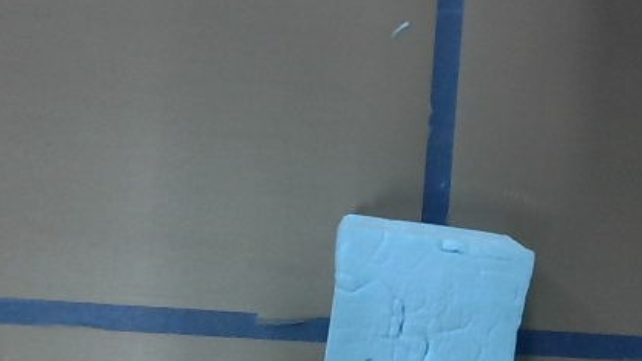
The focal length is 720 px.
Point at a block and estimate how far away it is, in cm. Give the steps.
Position in the image: (429, 295)
Endpoints: (332, 318), (514, 343)
Span in pixels = √((514 - 332)² + (343 - 318)²) = 184 px
Physical span ≈ 5.4 cm
Distance = focal length · physical span / span in pixels = 720 · 5.4 / 184 = 21.1 cm
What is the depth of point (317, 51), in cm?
26.3
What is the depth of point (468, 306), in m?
0.21
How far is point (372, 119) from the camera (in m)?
0.26
